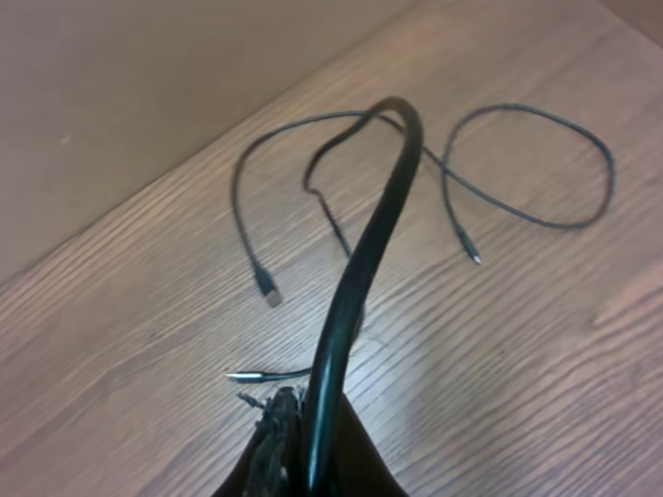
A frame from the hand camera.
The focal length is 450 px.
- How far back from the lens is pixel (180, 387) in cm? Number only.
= 42.1
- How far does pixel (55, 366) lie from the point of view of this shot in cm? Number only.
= 44.3
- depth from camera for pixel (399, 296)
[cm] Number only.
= 42.0
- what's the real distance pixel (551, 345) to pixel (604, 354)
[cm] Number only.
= 4.2
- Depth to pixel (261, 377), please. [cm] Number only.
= 41.4
